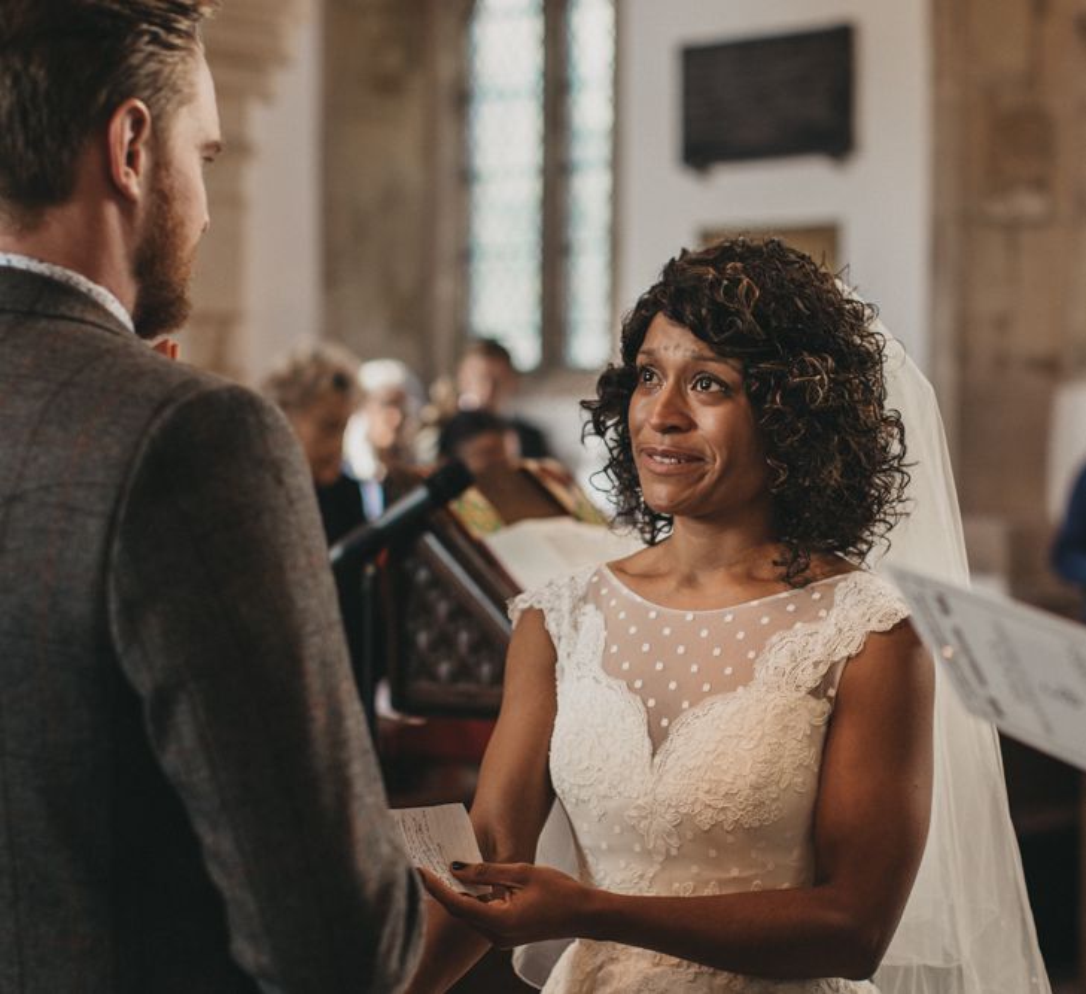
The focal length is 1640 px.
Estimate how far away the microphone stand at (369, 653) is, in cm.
266.8
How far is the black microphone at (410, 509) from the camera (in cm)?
248.4
